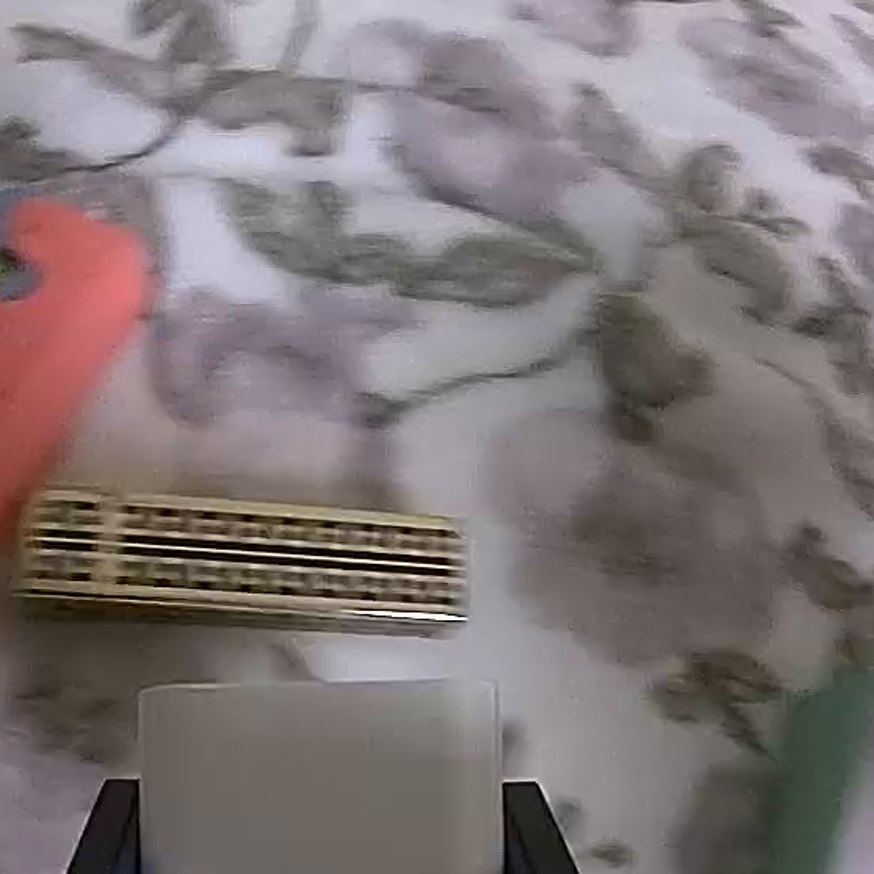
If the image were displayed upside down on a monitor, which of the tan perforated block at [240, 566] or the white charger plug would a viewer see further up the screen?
the white charger plug

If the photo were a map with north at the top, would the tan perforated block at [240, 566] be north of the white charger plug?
yes

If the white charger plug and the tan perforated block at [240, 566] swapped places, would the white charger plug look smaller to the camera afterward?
yes

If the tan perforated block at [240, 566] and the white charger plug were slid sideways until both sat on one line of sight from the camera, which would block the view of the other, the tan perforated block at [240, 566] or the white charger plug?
the white charger plug

